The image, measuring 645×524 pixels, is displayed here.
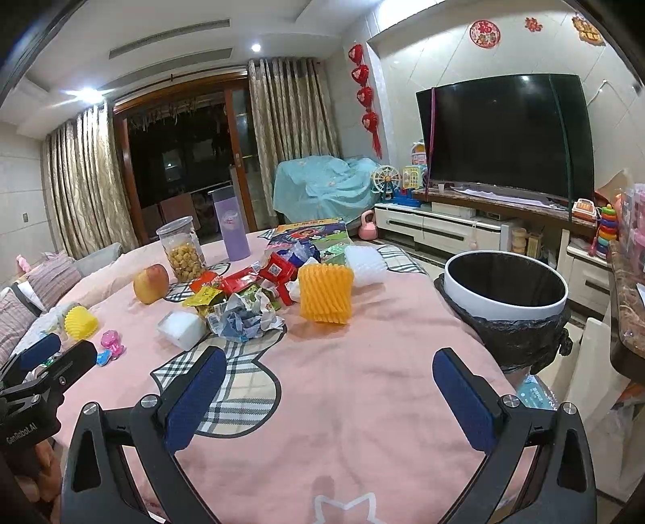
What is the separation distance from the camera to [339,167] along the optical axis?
7.291ft

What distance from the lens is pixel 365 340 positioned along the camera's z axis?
276 millimetres

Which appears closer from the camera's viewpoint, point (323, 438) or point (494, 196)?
point (323, 438)

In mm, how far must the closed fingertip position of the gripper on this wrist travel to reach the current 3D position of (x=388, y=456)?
108

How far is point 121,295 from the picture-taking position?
0.523 meters

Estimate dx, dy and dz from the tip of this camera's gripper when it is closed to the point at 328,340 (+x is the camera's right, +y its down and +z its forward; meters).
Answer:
(0.000, 0.039, 0.156)

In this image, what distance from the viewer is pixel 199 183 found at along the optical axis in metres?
3.146

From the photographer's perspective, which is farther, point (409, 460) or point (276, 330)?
point (276, 330)

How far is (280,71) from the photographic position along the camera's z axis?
2.088 metres

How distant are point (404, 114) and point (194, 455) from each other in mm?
2382

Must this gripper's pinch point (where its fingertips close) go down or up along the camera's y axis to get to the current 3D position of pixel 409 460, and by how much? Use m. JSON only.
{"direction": "down", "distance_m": 0.098}

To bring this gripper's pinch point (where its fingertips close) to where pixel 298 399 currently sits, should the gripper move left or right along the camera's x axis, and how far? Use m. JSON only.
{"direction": "left", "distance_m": 0.028}

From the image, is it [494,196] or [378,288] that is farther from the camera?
[494,196]

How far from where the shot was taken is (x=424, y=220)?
5.180 ft

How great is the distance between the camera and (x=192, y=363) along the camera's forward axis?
0.897 feet

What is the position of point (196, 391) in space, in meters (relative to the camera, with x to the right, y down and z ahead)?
(-0.050, 0.044, 0.078)

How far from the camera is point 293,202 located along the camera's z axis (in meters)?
2.275

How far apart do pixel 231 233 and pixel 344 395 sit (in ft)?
1.687

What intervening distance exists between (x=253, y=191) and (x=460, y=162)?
7.270 feet

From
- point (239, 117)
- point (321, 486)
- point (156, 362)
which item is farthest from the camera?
point (239, 117)

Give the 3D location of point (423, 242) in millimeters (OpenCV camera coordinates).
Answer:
(676, -245, 1652)

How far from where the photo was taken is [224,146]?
9.781ft

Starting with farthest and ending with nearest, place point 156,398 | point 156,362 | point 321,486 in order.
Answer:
point 156,362 > point 321,486 > point 156,398

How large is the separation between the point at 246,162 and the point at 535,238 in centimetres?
282.6

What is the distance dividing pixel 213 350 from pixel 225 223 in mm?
551

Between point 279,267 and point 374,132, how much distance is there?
218.7 centimetres

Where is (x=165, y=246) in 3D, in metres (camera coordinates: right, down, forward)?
(-0.393, -0.074, 0.507)
